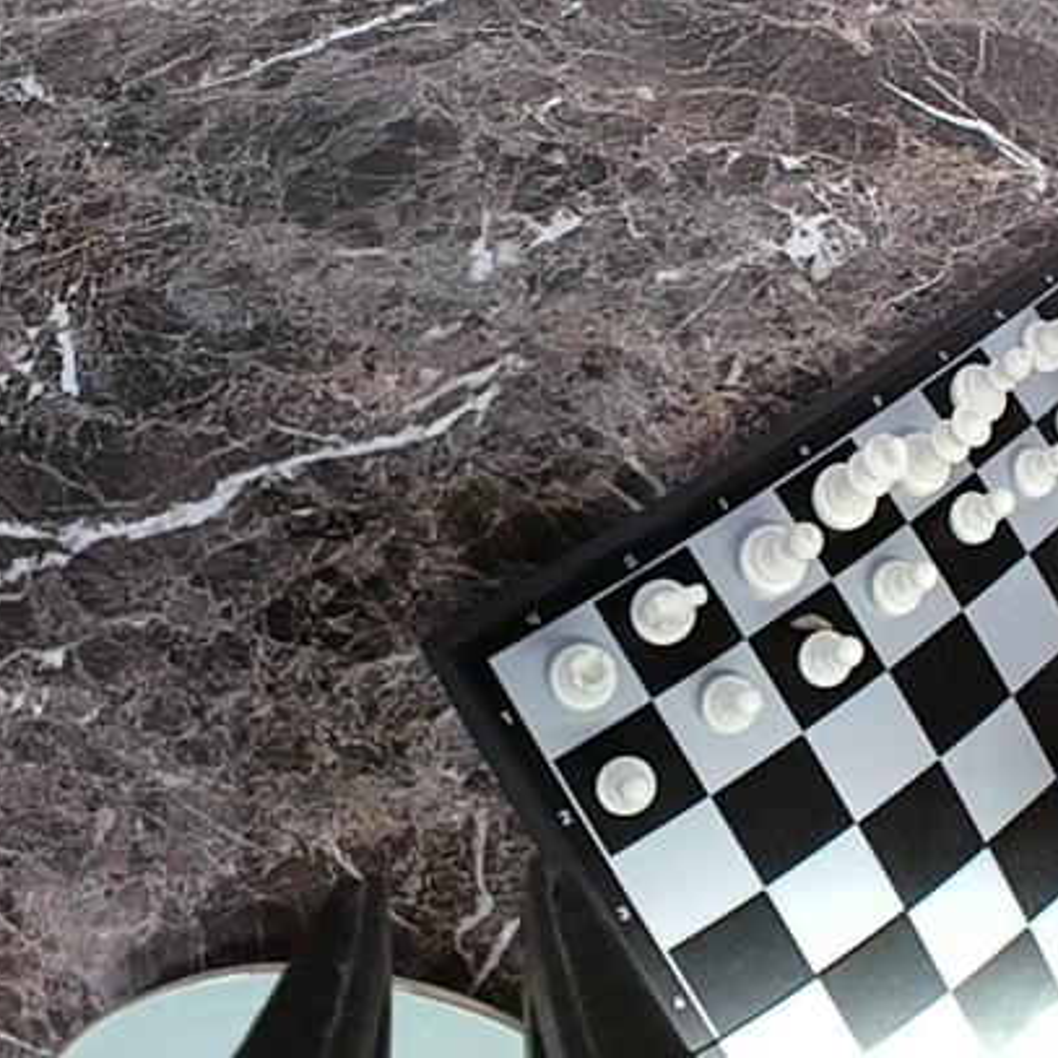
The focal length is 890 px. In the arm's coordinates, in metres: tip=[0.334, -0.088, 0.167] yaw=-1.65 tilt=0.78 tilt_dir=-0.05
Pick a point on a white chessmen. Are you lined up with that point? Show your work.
White chessmen: at (778, 552)
Going straight down, the gripper lands at: (472, 823)
Gap right in the image: about 0.081 m
Gap up in the image: about 0.067 m
Image right, in the arm's axes = (cos(yaw), sin(yaw)) = (cos(-1.65), sin(-1.65)) = (-0.079, -0.997)
Image up, in the arm's axes = (-sin(yaw), cos(yaw)) = (0.997, -0.079)
Move = gap right * image right + gap up * image up = 0.081 * (-0.079, -0.997) + 0.067 * (0.997, -0.079) = (0.060, -0.086) m
Goal = tip + move = (0.334, -0.088) + (0.060, -0.086) = (0.394, -0.174) m
Distance to move = sqrt(0.060^2 + (-0.086)^2) = 0.105 m
Lined up (within 0.02 m)? 0.105 >= 0.02, so no
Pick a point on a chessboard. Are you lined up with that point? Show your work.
Chessboard: at (1009, 838)
Going straight down, the gripper lands at: (472, 823)
Gap right in the image: about 0.159 m
Gap up in the image: about -0.020 m
Image right, in the arm's axes = (cos(yaw), sin(yaw)) = (cos(-1.65), sin(-1.65)) = (-0.079, -0.997)
Image up, in the arm's axes = (-sin(yaw), cos(yaw)) = (0.997, -0.079)
Move = gap right * image right + gap up * image up = 0.159 * (-0.079, -0.997) + (-0.020) * (0.997, -0.079) = (-0.033, -0.157) m
Goal = tip + move = (0.334, -0.088) + (-0.033, -0.157) = (0.301, -0.245) m
Distance to move = sqrt((-0.033)^2 + (-0.157)^2) = 0.160 m
Lined up (within 0.02 m)? 0.160 >= 0.02, so no
